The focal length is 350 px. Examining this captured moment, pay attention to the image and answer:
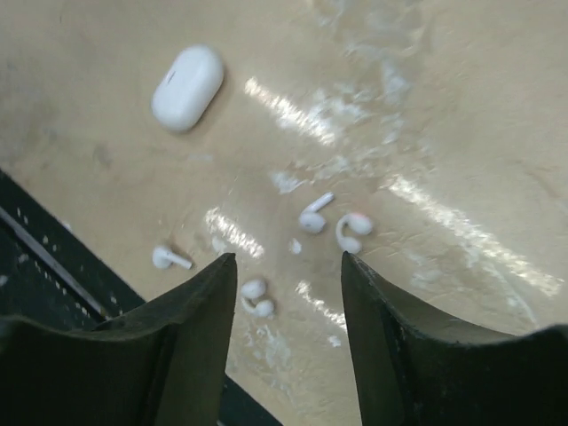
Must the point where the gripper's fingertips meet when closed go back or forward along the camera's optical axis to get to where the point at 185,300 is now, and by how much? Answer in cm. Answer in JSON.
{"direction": "back", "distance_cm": 5.8}

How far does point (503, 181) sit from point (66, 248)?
0.341 meters

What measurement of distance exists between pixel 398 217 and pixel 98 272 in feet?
0.794

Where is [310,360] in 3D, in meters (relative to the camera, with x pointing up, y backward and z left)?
(-0.099, -0.242, -0.013)

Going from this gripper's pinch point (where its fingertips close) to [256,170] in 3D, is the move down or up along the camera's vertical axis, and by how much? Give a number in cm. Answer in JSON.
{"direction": "up", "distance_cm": 5.3}

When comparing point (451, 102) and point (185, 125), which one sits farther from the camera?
point (185, 125)

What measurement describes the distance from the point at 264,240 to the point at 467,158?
14.8 centimetres

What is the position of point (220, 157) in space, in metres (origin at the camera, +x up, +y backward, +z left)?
(0.046, -0.265, 0.054)

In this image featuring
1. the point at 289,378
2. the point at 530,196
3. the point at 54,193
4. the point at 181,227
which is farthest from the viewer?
the point at 54,193

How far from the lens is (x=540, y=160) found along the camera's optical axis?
0.703 feet

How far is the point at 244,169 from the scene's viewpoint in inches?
10.26

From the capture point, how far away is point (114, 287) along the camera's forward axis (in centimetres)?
28.3

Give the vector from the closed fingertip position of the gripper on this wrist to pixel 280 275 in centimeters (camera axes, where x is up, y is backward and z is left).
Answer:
(-2.3, -10.1, 0.6)

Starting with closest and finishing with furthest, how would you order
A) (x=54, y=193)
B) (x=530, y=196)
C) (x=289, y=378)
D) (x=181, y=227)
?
(x=530, y=196)
(x=289, y=378)
(x=181, y=227)
(x=54, y=193)

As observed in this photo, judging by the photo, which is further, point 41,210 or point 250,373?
point 41,210

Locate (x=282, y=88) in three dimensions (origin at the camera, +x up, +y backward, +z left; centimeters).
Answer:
(9.6, -25.6, 0.6)

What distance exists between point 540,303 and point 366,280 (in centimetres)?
16.8

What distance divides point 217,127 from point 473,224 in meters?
0.193

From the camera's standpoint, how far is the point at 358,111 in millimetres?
242

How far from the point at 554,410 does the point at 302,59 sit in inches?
10.19

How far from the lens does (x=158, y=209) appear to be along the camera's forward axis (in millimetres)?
276

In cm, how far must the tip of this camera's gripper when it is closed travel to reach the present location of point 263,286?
10.1

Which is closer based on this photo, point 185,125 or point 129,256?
point 185,125

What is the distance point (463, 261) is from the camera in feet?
0.728

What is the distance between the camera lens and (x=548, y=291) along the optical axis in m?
0.210

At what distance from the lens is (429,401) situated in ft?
0.199

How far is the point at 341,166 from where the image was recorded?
0.244 meters
